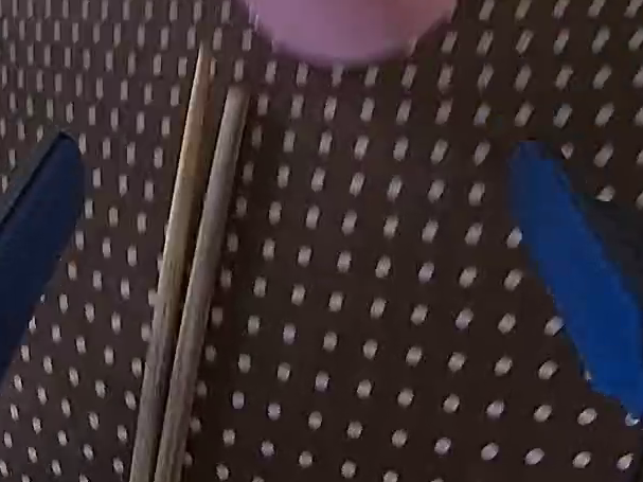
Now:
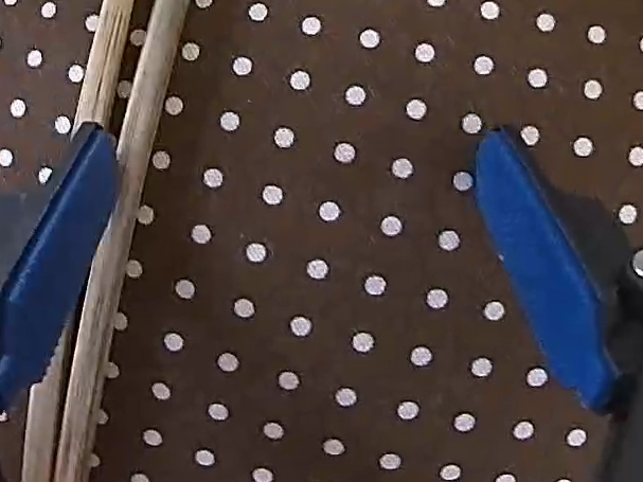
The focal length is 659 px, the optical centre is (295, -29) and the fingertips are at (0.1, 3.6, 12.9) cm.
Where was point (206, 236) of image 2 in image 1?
[242, 402]
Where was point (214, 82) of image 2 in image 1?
[242, 299]
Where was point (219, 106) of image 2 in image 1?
[245, 315]
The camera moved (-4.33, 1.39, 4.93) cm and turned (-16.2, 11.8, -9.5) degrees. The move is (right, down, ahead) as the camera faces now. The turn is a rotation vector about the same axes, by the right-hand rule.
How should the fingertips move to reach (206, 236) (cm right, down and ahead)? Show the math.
Match in image 1: (242, 402)
Lens distortion: too large to triangulate
Depth by eye ≈ 10.8 cm
Right of the camera ≈ -1.5 cm
Down from the camera ≈ 4.6 cm
From the fingertips = (right, down, depth) - fingertips = (-1.5, 4.6, 10.8) - (0.1, 3.6, 12.9) = (-1.6, 1.0, -2.1) cm
Between the fingers? yes
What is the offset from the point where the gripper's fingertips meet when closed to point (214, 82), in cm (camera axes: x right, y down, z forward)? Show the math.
Match in image 1: (242, 299)
Lens distortion: large, but it mostly cancels out here
Corrected for the turn = (242, 299) rotated by (16.2, -11.8, 9.5) degrees = (75, 76)
Disparity in x = 75 - 214 = -139 px
Pixels from centre = 75 - 295 = -220 px
Depth = (focal length · move right - pixels from centre · move ahead) / disparity = (659 · (-4.33) - (-220) · 4.93) / (-139) = (-2853.47 - (-1084.6)) / (-139) = -1768.87 / (-139) = 12.7 cm
Right of the camera = (x - centre x) · depth / focal length = (214 - 295) · 12.7 / 659 = -1.6 cm
Down from the camera = (y - centre y) · depth / focal length = (82 - (-29)) · 12.7 / 659 = 2.1 cm
From the fingertips = (right, down, depth) - fingertips = (-1.6, 2.1, 12.7) - (0.1, 3.6, 12.9) = (-1.7, -1.5, -0.2) cm
Between the fingers? maybe
